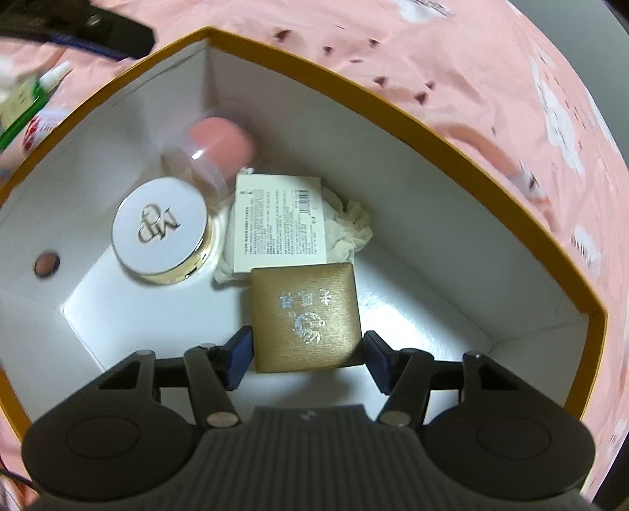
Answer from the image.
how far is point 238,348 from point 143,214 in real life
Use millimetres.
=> Estimated: 136 millimetres.
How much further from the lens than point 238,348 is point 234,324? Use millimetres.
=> Depth difference is 81 millimetres.
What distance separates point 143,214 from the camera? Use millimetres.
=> Somewhere near 184 millimetres.
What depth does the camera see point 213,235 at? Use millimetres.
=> Close to 199 millimetres.
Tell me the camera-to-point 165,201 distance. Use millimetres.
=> Estimated at 188 millimetres.
